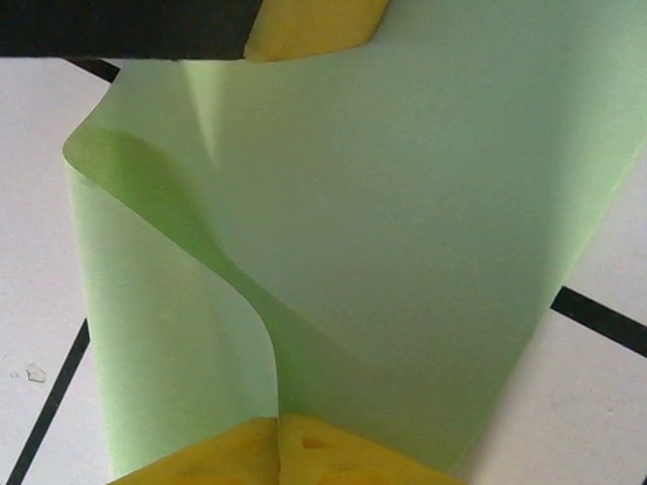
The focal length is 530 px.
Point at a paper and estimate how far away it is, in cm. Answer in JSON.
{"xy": [365, 219], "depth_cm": 9.3}
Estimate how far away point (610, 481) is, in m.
0.075
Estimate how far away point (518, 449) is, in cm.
8.1
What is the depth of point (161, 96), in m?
0.114
